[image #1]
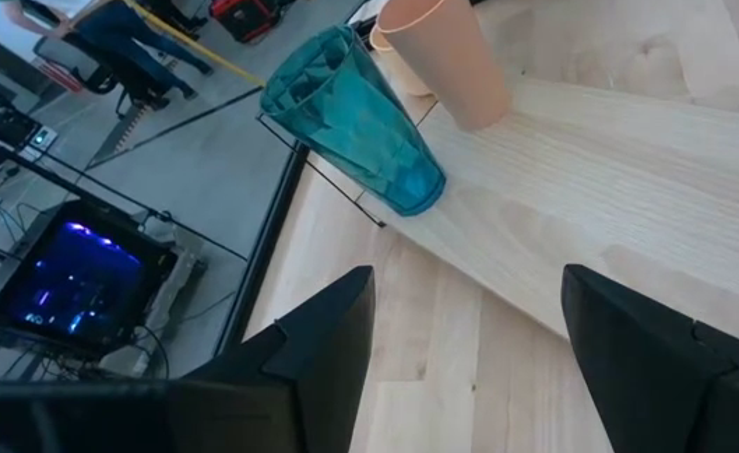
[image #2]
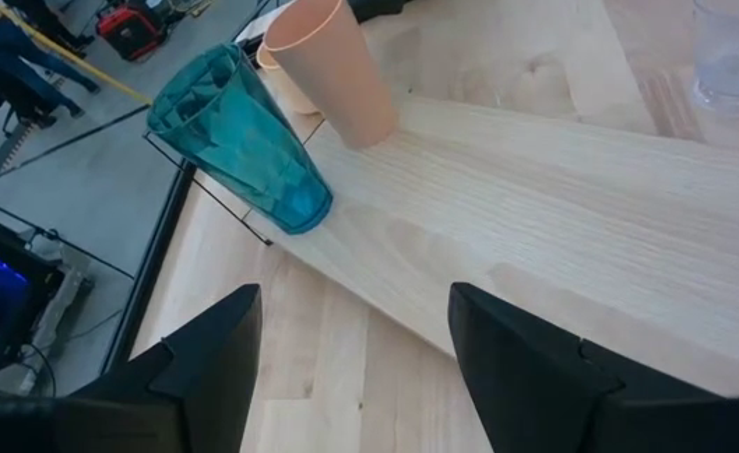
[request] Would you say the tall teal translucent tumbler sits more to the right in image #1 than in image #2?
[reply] yes
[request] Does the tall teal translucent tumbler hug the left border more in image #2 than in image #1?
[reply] yes
